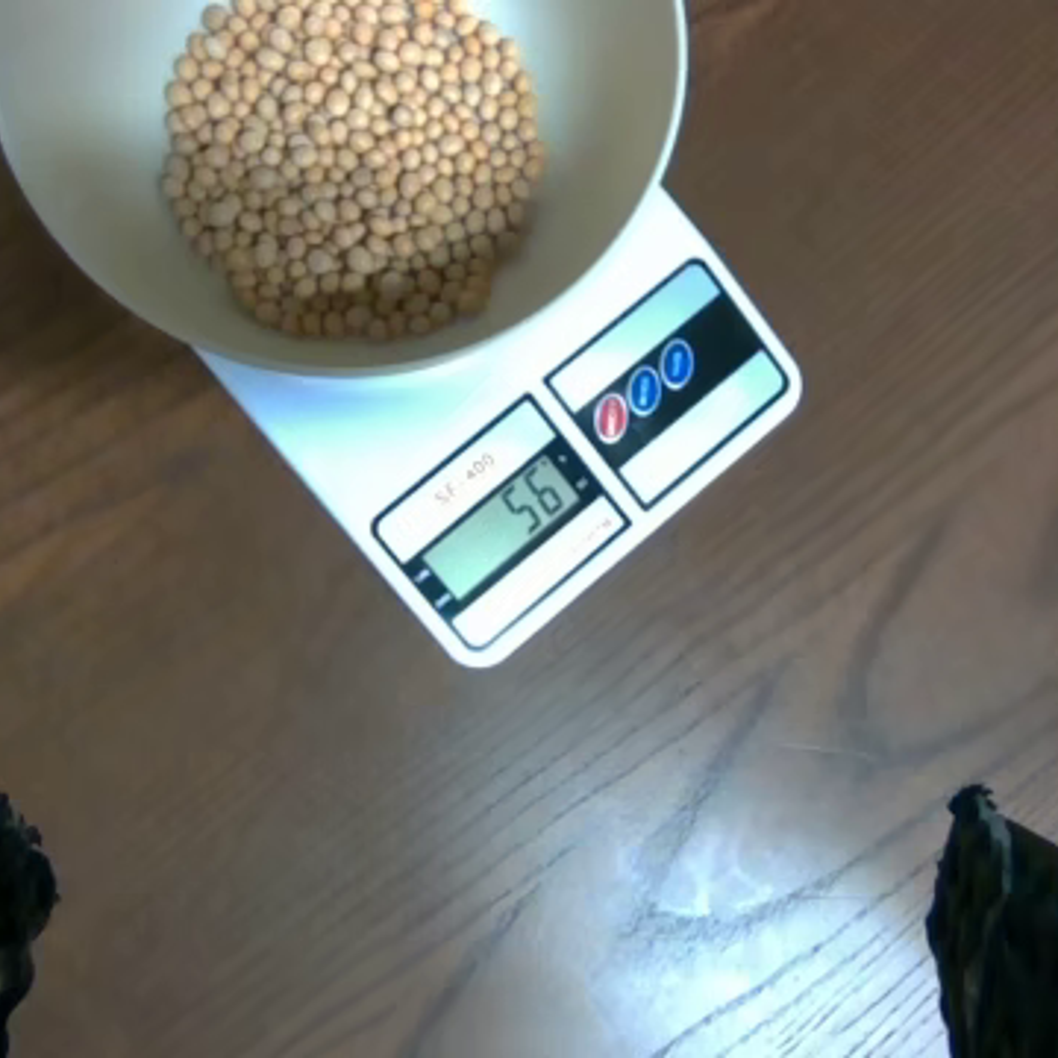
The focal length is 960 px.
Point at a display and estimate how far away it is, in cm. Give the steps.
Position in the image: (533, 501)
Endpoints: (442, 578), (563, 476)
Size in pixels = sqrt((563 - 442)**2 + (578 - 476)**2) = 158 px
True size ~ 5.1 cm
Distance from the camera = focal length * true size / size in pixels = 960 * 5.1 / 158 = 31.0 cm
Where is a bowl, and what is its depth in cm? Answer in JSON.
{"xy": [74, 54], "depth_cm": 24.8}
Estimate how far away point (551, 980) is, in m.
0.318
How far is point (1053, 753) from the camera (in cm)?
33.8
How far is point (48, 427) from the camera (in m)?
0.314
